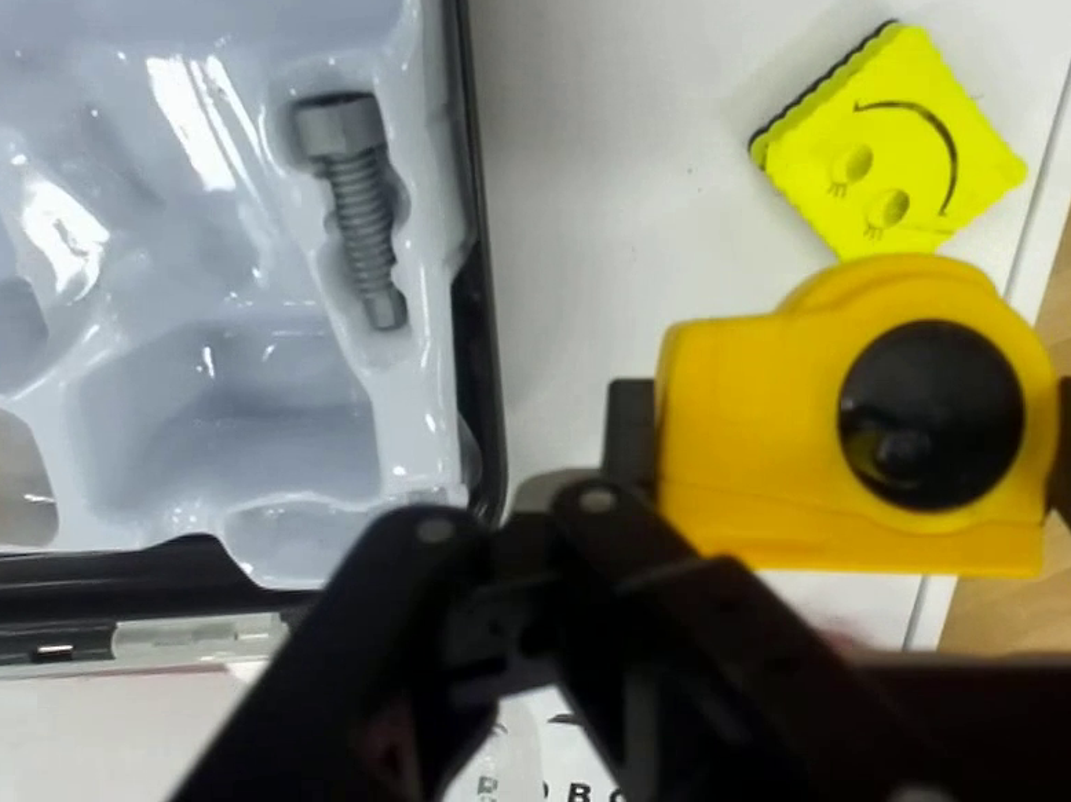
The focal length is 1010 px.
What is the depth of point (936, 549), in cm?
16.0
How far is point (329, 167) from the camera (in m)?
0.22
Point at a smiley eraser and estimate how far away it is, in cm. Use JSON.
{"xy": [898, 143], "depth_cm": 25.0}
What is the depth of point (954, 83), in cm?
24.6
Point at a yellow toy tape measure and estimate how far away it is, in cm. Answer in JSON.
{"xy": [814, 432], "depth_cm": 15.8}
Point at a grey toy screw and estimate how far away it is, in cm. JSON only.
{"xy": [358, 204], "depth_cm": 22.0}
